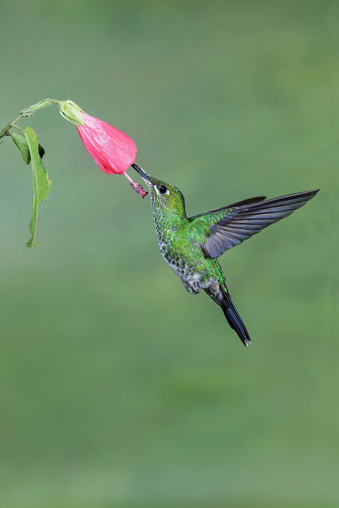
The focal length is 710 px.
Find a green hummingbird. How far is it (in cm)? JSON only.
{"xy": [211, 238], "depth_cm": 42.8}
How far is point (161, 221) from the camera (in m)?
0.39
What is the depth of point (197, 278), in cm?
41.7
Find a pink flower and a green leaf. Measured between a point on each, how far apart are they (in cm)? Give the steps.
Pink flower: pixel (103, 142), depth ~ 37.7 cm
Green leaf: pixel (37, 181), depth ~ 38.3 cm
Gap across the image ~ 4.1 cm
Depth gap = 38.3 - 37.7 = 0.6 cm
Straight-line distance = sqrt(gap across the image**2 + depth gap**2) = sqrt(4.1**2 + 0.6**2) = 4.1 cm
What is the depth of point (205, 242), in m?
0.43
